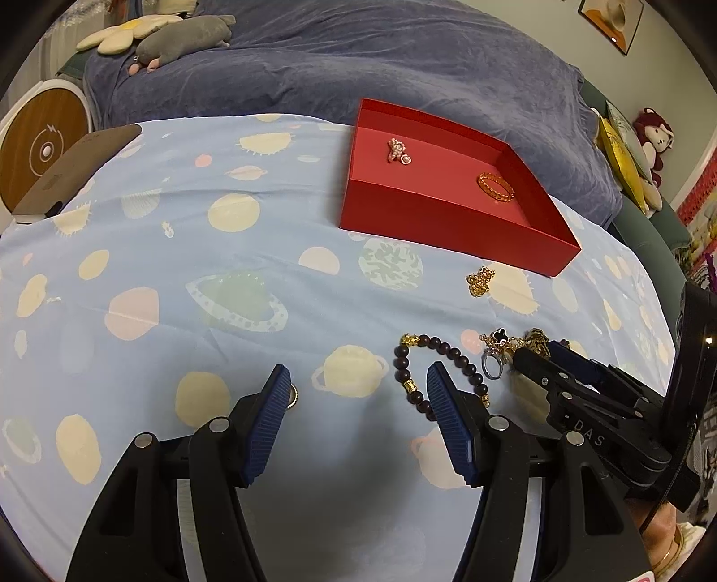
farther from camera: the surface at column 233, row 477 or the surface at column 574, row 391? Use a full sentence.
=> For the surface at column 233, row 477 versus the surface at column 574, row 391, the deeper object is the surface at column 574, row 391.
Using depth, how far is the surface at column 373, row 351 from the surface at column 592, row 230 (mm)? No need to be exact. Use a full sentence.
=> The estimated distance from the surface at column 592, row 230 to the surface at column 373, row 351 is 525 mm.
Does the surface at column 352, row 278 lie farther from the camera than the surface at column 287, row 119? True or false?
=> false
